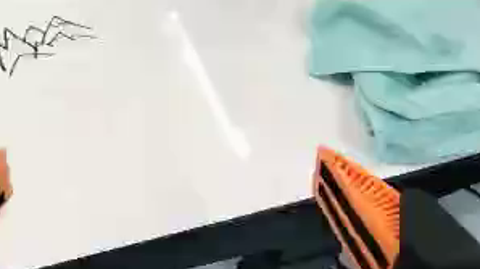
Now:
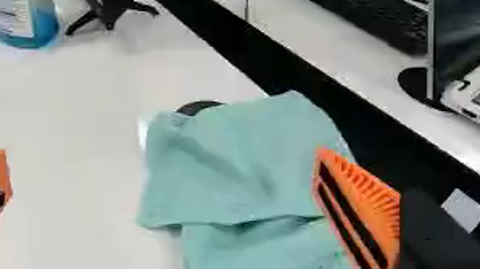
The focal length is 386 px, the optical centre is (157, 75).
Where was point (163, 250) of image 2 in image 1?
[332, 94]
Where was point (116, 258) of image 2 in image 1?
[289, 92]
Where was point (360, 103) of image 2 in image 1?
out of view
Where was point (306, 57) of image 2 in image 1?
out of view
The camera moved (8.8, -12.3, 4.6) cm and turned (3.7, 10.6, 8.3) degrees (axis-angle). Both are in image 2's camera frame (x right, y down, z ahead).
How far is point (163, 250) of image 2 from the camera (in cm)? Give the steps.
In image 1: (332, 94)
Lens distortion: small
Without the rotation = (332, 94) rotated by (-3.7, -10.6, -8.3) degrees = (255, 98)
Shift in y = 98 - 250 = -152 px
Pixels from centre = 98 - 75 = 23 px
Depth = (focal length * move down - pixels from centre * move ahead) / shift = (386 * (-12.3) - 23 * 4.6) / (-152) = (-4747.8 - 105.8) / (-152) = -4853.6 / (-152) = 31.9 cm
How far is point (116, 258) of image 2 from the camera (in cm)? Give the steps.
In image 1: (289, 92)
Lens distortion: small
Without the rotation = (289, 92) rotated by (-3.7, -10.6, -8.3) degrees = (216, 102)
Shift in y = 102 - 258 = -156 px
Pixels from centre = 102 - 75 = 27 px
Depth = (focal length * move down - pixels from centre * move ahead) / shift = (386 * (-12.3) - 27 * 4.6) / (-156) = (-4747.8 - 124.2) / (-156) = -4872 / (-156) = 31.2 cm
